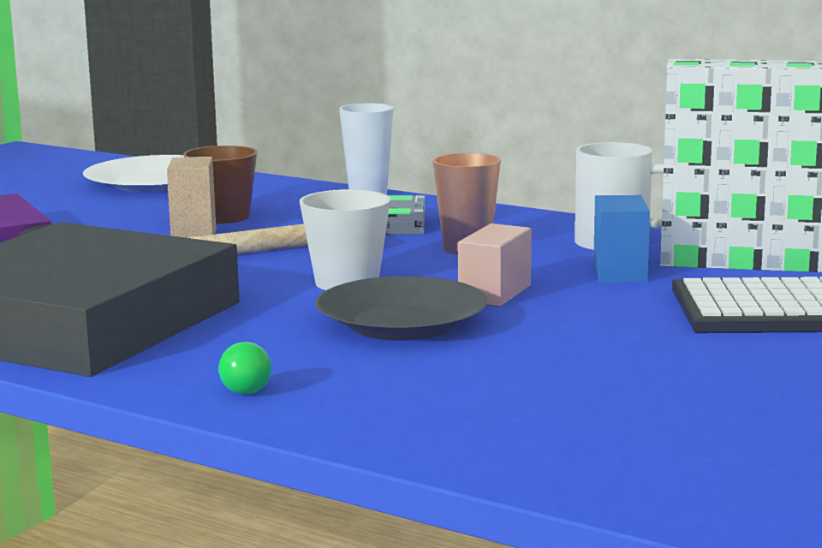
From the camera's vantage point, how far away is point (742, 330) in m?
1.34

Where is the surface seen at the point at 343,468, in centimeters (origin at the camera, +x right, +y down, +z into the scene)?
(-4.9, 14.1, 107.2)

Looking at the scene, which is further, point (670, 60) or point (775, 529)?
point (670, 60)

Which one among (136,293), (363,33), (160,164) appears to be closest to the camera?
(136,293)

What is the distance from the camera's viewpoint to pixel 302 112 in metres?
4.03

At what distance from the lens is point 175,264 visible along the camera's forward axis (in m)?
1.37

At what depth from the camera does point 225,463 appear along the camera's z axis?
1.13m

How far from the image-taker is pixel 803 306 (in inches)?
53.75

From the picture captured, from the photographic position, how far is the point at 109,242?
4.745ft

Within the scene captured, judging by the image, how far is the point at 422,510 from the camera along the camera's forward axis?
1043 mm

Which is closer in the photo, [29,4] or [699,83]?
[699,83]

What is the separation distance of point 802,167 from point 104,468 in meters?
1.54

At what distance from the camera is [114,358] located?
4.207 feet

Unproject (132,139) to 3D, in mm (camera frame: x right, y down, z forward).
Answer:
(-596, -288, 3172)

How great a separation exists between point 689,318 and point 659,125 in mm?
2691

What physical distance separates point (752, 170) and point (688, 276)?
0.12m

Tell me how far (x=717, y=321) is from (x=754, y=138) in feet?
0.83
